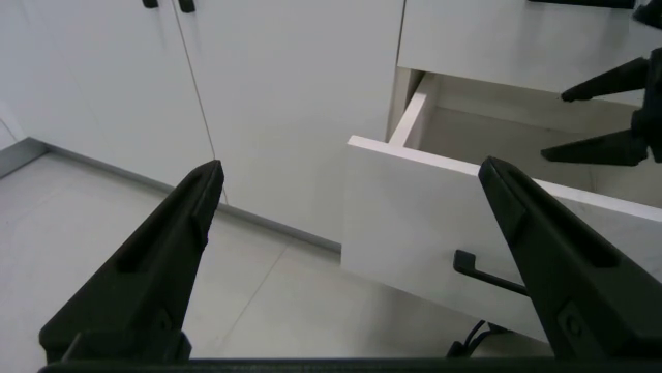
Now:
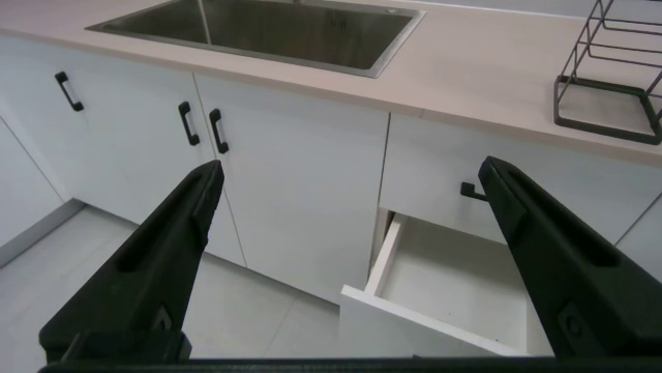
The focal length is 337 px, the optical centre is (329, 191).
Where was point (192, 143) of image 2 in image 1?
[148, 6]
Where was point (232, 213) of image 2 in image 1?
[206, 121]
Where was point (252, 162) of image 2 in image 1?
[226, 24]
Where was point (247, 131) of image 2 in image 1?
out of view
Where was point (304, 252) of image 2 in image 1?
[297, 167]
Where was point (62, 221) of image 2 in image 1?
[17, 166]
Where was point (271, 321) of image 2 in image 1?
[258, 271]
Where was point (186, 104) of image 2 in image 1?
out of view
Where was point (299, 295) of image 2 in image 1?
[293, 242]
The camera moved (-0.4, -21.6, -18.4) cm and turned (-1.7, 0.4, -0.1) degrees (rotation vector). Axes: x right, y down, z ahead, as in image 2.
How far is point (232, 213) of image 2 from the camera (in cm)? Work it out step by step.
Match in image 1: (206, 121)
Lens distortion: small
Corrected for the turn = (206, 121) rotated by (1.7, -0.4, 0.1) degrees = (203, 110)
Disparity in y = 110 - 213 = -103 px
Pixels from centre = 110 - 191 = -81 px
Depth = (focal length × move down - pixels from centre × move ahead) / disparity = (337 × (-21.6) - (-81) × (-18.4)) / (-103) = (-7279.2 - 1490.4) / (-103) = -8769.6 / (-103) = 85.1 cm
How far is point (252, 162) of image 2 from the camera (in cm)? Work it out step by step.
Match in image 1: (226, 24)
Lens distortion: small
Corrected for the turn = (226, 24) rotated by (1.7, -0.4, 0.1) degrees = (222, 11)
Disparity in y = 11 - 162 = -151 px
Pixels from centre = 11 - 191 = -180 px
Depth = (focal length × move down - pixels from centre × move ahead) / disparity = (337 × (-21.6) - (-180) × (-18.4)) / (-151) = (-7279.2 - 3312) / (-151) = -10591.2 / (-151) = 70.1 cm
